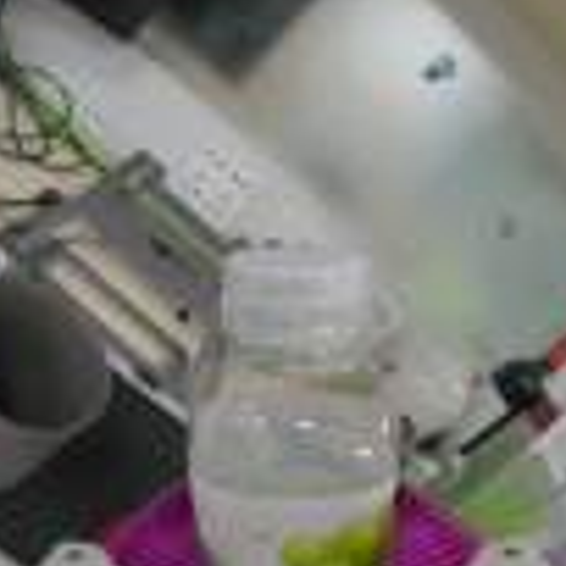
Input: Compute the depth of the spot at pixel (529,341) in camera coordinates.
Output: Measured from the camera, the spot at pixel (529,341) is 593 mm away.
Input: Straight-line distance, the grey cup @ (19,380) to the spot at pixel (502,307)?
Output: The segment joining the grey cup @ (19,380) and the spot at pixel (502,307) has a length of 549 mm.
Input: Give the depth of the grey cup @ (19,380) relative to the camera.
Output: The camera is separated from the grey cup @ (19,380) by 245 mm.
